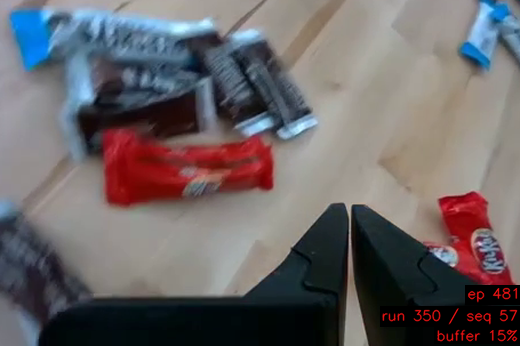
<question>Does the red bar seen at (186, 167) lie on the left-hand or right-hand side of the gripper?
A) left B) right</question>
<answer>A)</answer>
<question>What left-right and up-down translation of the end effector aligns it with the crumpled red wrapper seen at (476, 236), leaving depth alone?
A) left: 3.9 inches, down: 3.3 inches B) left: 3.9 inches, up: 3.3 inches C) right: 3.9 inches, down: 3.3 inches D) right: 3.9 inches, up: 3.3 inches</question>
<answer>C)</answer>
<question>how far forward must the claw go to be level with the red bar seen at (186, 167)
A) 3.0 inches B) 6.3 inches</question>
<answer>A)</answer>
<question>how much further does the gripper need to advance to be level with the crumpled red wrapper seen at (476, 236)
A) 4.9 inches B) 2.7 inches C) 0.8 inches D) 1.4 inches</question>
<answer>A)</answer>
